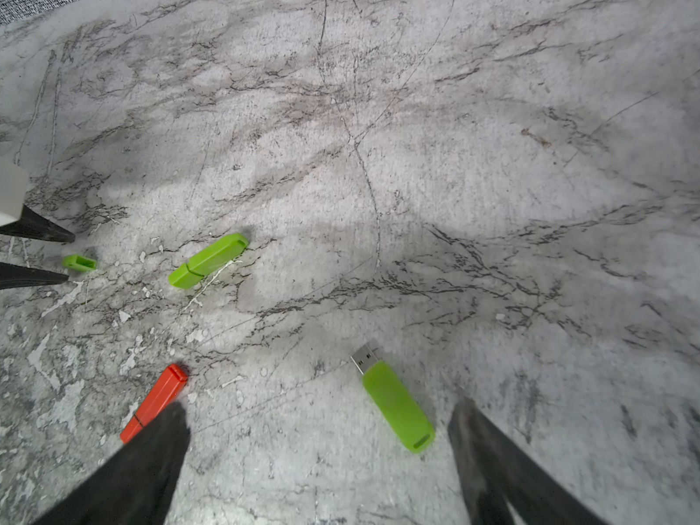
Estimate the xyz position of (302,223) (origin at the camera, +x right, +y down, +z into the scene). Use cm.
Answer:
(-3.8, -2.8, 22.1)

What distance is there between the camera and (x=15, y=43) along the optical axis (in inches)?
15.60

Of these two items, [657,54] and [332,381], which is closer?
[332,381]

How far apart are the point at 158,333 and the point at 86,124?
10.59 inches

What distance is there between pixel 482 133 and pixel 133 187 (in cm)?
30.9

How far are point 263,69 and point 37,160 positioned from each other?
290 millimetres

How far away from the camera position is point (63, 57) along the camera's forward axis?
0.355m

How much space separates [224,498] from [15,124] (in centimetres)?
49.6

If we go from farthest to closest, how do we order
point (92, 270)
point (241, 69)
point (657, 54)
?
point (241, 69), point (92, 270), point (657, 54)

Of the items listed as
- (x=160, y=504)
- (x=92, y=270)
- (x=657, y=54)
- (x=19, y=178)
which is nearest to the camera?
(x=160, y=504)

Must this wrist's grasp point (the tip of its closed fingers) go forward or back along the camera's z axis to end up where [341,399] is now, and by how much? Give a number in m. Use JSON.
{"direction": "forward", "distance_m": 0.087}

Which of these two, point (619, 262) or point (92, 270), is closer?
point (619, 262)

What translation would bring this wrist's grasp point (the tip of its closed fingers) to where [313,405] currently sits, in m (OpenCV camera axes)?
(-0.015, 0.035, 0.088)

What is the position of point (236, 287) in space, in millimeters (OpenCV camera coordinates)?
(-88, 18, 216)

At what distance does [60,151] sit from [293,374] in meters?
0.367

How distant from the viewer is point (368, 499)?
6.55 inches

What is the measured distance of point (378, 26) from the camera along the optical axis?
263 mm

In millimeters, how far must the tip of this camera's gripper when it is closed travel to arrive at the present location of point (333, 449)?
97

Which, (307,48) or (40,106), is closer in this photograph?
(307,48)

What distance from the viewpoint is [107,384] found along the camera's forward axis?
0.212 metres

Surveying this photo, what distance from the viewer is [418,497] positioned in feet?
0.536

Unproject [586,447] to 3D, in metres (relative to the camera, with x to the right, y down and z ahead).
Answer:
(0.115, 0.085, 0.159)

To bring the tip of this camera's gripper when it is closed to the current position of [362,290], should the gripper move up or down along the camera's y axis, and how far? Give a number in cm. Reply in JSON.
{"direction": "up", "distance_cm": 3.1}

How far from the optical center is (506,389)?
171 mm

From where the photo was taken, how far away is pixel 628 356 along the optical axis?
167 mm

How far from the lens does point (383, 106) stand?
0.780ft

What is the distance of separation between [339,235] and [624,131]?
0.618ft
